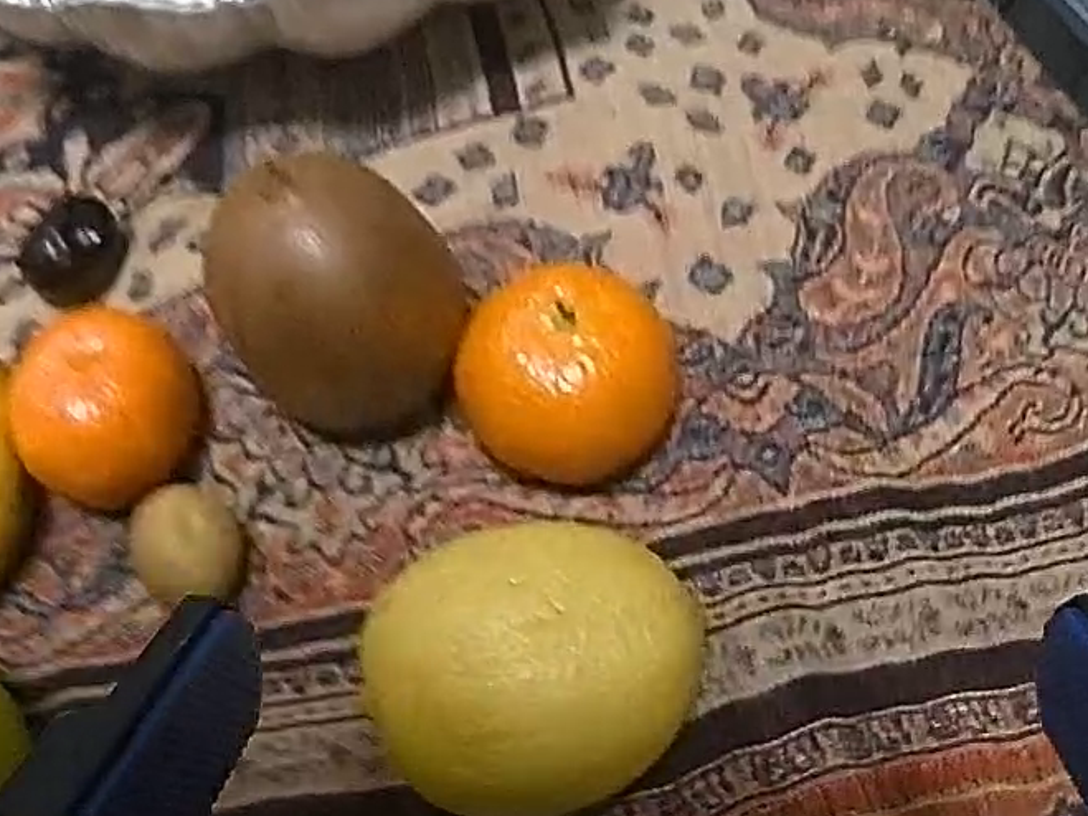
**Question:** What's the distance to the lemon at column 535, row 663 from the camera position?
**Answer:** 0.157 metres

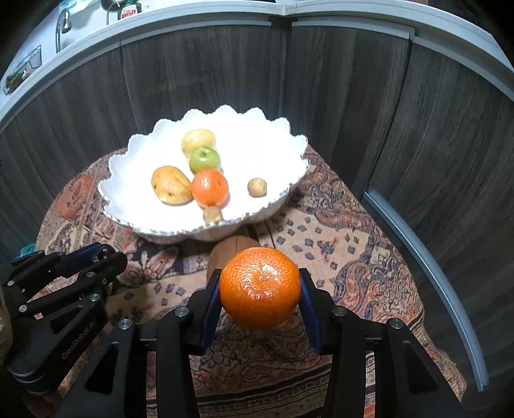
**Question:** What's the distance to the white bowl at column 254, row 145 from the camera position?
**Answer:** 0.313 metres

